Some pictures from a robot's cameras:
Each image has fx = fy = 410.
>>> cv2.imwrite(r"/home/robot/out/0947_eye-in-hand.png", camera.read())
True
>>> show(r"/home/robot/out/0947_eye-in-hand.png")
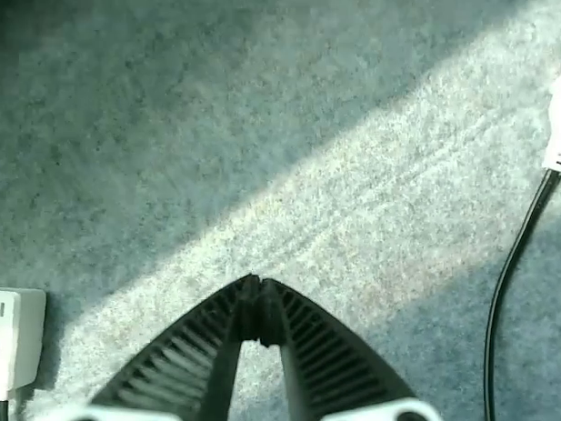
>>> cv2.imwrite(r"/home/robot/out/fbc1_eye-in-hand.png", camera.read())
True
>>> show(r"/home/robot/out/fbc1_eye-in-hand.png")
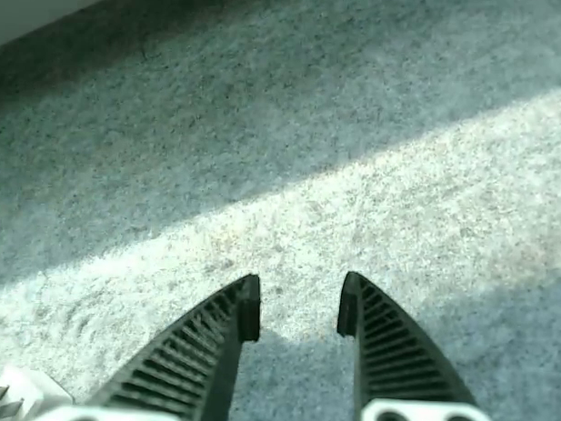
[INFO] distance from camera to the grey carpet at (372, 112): 0.22 m.
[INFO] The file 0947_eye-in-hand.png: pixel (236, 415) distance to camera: 0.20 m.
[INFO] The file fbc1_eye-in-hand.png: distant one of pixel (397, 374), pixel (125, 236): Pixel (125, 236).
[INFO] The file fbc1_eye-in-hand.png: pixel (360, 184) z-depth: 0.20 m.
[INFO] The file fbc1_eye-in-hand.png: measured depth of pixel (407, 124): 0.21 m.
